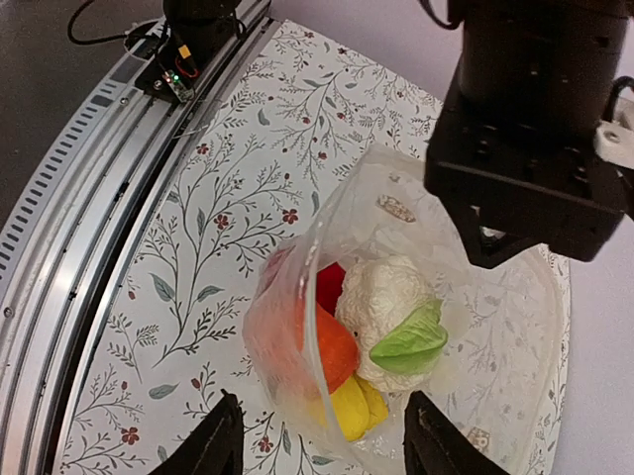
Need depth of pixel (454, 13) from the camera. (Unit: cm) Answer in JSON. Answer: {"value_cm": 8.4}
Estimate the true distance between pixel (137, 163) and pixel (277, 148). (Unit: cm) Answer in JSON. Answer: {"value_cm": 16.8}
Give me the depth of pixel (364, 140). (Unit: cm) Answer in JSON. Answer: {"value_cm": 45.7}
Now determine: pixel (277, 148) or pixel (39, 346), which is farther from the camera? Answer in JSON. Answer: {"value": "pixel (277, 148)"}
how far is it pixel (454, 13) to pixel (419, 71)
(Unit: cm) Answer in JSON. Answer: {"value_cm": 56.4}
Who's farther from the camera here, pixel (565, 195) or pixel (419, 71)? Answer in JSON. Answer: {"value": "pixel (419, 71)"}
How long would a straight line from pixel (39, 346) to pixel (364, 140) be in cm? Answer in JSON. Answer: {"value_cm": 46.5}
